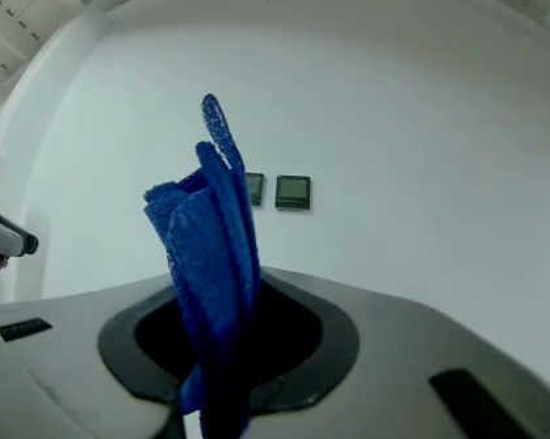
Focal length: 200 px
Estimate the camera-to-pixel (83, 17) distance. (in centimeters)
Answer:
55.0 cm
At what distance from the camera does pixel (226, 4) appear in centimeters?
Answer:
67.1 cm
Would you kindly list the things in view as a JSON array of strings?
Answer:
["blue cloth", "white wall", "small dark-framed wall panels", "pale surface with a dark-rimmed opening", "black rectangular piece at the lower right", "small dark strip at the lower left", "white and black object at the left edge", "white ceiling"]
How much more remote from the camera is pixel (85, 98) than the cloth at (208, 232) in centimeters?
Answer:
61.7 cm
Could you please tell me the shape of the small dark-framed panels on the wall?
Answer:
Square, with slightly rounded corners
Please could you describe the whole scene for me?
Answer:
A blue, textured cloth stands upright in front of a dark-rimmed opening in a pale surface. Behind it is a large, plain white wall with small dark-framed panels, and parts of a white ceiling show at the top corners. A white and black object pokes in at the left edge.
